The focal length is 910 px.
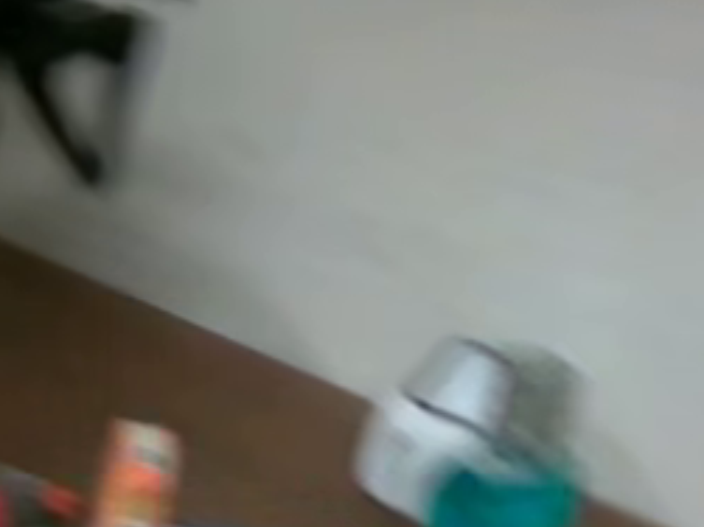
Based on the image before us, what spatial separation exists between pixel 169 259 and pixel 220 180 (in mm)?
100

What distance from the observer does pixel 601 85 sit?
62.3cm

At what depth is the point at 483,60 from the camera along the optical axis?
0.663 meters

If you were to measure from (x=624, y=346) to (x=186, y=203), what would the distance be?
407 millimetres

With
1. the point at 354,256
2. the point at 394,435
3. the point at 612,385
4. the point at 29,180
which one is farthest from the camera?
the point at 29,180

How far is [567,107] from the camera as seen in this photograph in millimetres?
636

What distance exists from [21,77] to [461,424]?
1.120 feet

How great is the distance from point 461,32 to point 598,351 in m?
0.249

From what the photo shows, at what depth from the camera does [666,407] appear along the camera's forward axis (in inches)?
24.83

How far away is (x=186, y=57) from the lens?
0.809 m

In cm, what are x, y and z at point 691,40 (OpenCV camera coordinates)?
(21.3, -14.1, 58.9)

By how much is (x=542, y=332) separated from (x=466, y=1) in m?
0.245

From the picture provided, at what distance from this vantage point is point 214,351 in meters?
0.771

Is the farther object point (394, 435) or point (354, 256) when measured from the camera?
point (354, 256)

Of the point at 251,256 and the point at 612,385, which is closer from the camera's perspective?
the point at 612,385

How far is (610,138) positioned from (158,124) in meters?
0.417

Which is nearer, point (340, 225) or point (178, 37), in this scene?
point (340, 225)

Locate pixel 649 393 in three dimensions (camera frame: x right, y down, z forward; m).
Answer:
(0.201, 0.089, 0.635)

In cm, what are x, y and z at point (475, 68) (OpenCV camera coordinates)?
(8.8, -14.1, 66.7)

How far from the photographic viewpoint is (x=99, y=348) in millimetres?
724

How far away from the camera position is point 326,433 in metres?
0.664

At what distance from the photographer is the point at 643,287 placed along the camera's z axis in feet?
2.057

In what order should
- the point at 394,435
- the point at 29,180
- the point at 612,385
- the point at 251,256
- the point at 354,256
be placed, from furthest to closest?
the point at 29,180, the point at 251,256, the point at 354,256, the point at 612,385, the point at 394,435
